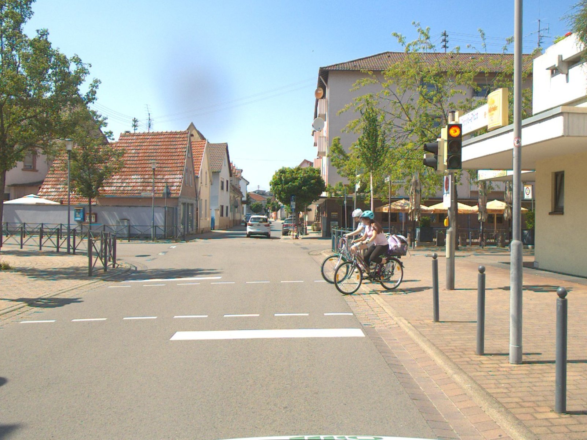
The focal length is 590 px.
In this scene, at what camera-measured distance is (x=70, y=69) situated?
1642 cm

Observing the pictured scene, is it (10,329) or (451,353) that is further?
(10,329)

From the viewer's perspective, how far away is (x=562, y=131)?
10.3 meters

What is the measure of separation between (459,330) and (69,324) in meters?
5.43

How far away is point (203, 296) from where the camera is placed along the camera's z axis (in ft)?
36.2

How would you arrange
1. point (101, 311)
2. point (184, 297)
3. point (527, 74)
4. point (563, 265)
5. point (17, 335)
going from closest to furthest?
point (527, 74) → point (17, 335) → point (101, 311) → point (184, 297) → point (563, 265)

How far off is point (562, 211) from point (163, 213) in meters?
28.1

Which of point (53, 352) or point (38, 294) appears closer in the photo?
point (53, 352)

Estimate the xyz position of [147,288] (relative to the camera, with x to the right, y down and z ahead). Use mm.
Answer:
(-3055, 1368, 12480)

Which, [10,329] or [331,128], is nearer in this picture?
[10,329]

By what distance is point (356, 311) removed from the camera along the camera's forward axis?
907 centimetres

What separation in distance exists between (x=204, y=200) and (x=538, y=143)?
43.0 meters

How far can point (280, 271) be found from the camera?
15528 mm

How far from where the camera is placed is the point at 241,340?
724 cm

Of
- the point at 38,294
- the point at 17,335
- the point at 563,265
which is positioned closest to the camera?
the point at 17,335

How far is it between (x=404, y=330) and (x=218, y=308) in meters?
3.22

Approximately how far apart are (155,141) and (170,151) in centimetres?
194

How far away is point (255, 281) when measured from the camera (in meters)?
13.0

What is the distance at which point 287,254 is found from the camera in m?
23.8

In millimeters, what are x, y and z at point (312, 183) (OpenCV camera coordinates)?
(1331, -2484, 41844)

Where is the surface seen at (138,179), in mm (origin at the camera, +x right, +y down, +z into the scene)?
(-11396, -2862, 43881)

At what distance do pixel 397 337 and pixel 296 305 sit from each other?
2.57m

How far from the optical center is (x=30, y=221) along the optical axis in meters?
40.5
